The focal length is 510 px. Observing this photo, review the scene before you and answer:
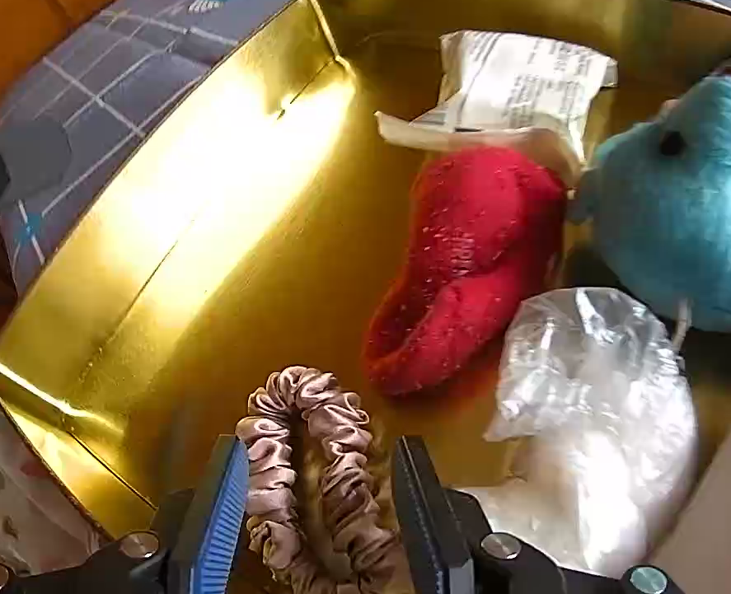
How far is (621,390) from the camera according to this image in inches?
4.17

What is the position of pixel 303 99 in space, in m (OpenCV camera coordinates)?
(-0.034, -0.114, 0.276)

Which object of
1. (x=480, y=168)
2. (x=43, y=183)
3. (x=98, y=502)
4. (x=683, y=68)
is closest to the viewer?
(x=43, y=183)

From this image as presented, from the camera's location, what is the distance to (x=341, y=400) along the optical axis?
0.498 feet

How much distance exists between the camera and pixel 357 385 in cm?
17.3

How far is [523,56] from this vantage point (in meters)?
0.191

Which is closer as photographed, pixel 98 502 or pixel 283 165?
pixel 98 502

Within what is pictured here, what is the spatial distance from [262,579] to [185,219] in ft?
0.562

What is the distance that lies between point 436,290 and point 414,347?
0.022 m

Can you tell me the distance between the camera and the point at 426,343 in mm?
139

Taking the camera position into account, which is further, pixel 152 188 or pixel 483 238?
pixel 152 188

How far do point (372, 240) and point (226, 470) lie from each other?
0.127 metres

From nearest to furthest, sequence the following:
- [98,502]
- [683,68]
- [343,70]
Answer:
[98,502] → [683,68] → [343,70]

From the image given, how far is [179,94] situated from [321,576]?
1.061 ft

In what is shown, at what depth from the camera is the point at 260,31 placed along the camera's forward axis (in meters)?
0.240

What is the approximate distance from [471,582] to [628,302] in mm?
77

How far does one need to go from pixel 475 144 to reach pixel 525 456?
0.110 m

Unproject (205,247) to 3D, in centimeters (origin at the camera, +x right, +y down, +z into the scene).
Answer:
(-7.5, -2.4, 22.9)

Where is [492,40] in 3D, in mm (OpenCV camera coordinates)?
(59, -115, 202)

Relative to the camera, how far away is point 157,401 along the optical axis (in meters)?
0.190

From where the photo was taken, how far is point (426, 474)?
0.099m

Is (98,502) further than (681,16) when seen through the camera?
No

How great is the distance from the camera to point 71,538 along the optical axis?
0.451 meters
